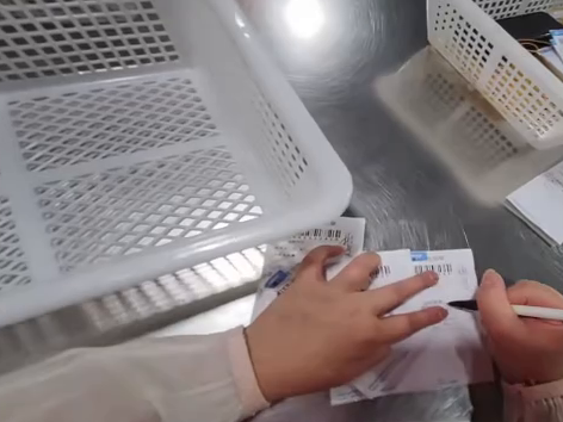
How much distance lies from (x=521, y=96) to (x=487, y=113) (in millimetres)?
71

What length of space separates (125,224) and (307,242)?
0.14 m

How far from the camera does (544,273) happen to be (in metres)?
0.70

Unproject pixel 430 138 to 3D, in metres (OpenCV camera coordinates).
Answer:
(0.198, -0.132, 0.483)

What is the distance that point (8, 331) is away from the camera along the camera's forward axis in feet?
1.08

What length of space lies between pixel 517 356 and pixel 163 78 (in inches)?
16.86

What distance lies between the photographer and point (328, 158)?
0.23m

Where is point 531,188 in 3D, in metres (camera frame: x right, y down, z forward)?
(0.244, -0.026, 0.325)

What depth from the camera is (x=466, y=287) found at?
0.30 metres

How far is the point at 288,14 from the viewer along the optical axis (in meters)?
3.33

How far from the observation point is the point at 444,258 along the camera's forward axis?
309 millimetres

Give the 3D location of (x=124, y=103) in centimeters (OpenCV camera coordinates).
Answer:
(-13.3, -12.9, 39.1)

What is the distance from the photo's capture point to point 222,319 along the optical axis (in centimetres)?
31.9

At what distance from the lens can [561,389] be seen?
220 millimetres

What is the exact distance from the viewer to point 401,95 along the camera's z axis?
491mm
